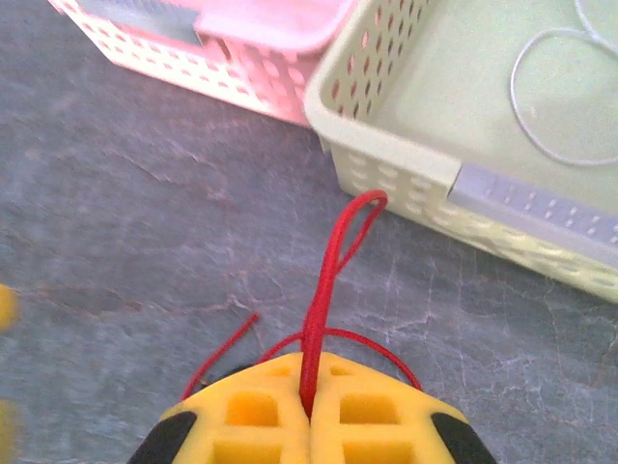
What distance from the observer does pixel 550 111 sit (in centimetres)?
21.6

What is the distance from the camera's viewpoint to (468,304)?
19.1 cm

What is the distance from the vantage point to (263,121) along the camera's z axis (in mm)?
249

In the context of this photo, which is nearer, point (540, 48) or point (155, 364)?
point (155, 364)

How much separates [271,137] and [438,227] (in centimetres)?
11.9

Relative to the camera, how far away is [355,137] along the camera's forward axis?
0.446 feet

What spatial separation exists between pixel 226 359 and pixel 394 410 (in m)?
0.150

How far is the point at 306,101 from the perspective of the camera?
0.144 metres

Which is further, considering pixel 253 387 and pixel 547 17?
pixel 547 17

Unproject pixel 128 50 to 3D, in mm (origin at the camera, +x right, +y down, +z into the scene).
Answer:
(-123, -119, 250)

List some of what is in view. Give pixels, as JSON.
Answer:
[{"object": "white cable", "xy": [515, 98]}, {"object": "red cable", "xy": [325, 261]}]

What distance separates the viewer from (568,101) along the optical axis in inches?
8.55

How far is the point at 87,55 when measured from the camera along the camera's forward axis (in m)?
0.297

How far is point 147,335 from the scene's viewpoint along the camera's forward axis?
8.28 inches

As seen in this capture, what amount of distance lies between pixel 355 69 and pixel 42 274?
0.731 ft

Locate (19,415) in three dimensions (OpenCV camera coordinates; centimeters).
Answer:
(-16.1, 10.2, 20.5)

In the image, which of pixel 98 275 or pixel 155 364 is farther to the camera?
pixel 98 275

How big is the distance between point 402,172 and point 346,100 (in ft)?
0.150
